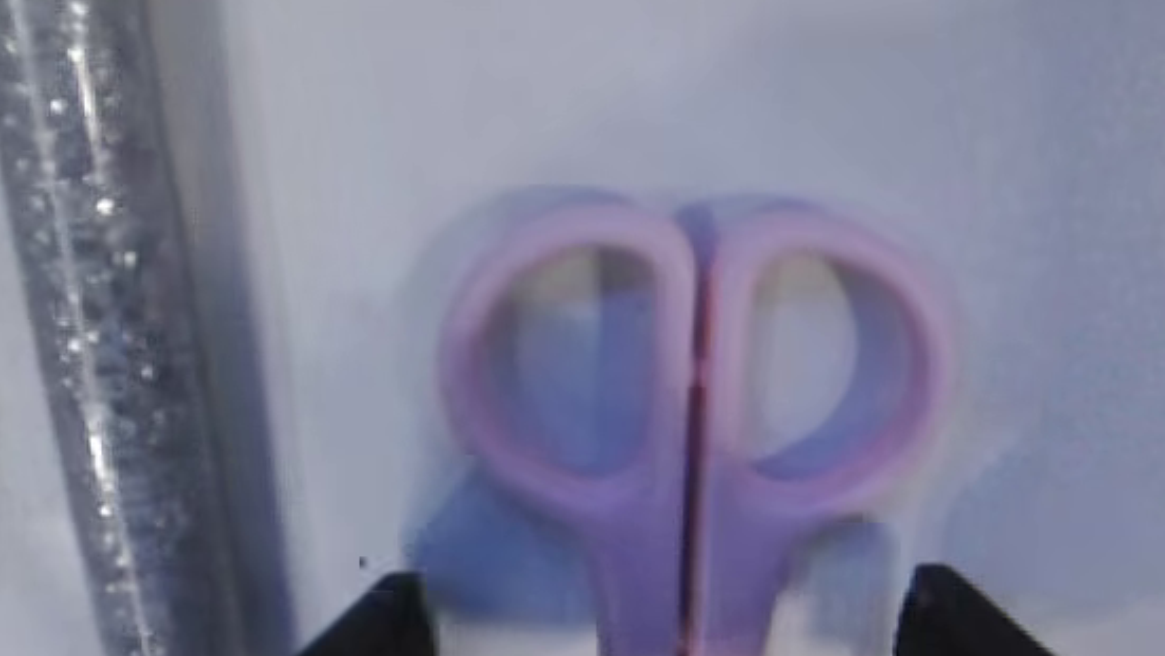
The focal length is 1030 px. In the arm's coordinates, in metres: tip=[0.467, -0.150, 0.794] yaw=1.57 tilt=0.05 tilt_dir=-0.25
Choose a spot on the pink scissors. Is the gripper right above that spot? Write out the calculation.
Pink scissors: at (690, 532)
Going straight down, the gripper lands at: (658, 599)
Error right in the image ≈ 0.003 m
Error up in the image ≈ 0.010 m
Image right, in the arm's axes = (cos(yaw), sin(yaw)) = (cos(1.57), sin(1.57)) = (0.001, 1.000)
Image up, in the arm's axes = (-sin(yaw), cos(yaw)) = (-1.000, 0.001)
Move = error right · image right + error up · image up = 0.003 · (0.001, 1.000) + 0.010 · (-1.000, 0.001) = (-0.010, 0.003) m
Goal = tip + move = (0.467, -0.150) + (-0.010, 0.003) = (0.457, -0.147) m
Distance to move = √((-0.010)² + 0.003²) = 0.010 m
Lined up (within 0.02 m)? 0.010 < 0.02, so yes
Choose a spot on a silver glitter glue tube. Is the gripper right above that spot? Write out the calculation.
Silver glitter glue tube: at (75, 98)
Going straight down, the gripper lands at: (658, 599)
Error right in the image ≈ -0.052 m
Error up in the image ≈ 0.058 m
Image right, in the arm's axes = (cos(yaw), sin(yaw)) = (cos(1.57), sin(1.57)) = (0.001, 1.000)
Image up, in the arm's axes = (-sin(yaw), cos(yaw)) = (-1.000, 0.001)
Move = error right · image right + error up · image up = -0.052 · (0.001, 1.000) + 0.058 · (-1.000, 0.001) = (-0.058, -0.052) m
Goal = tip + move = (0.467, -0.150) + (-0.058, -0.052) = (0.409, -0.202) m
Distance to move = √((-0.058)² + (-0.052)²) = 0.078 m
Lined up (within 0.02 m)? 0.078 ≥ 0.02, so no
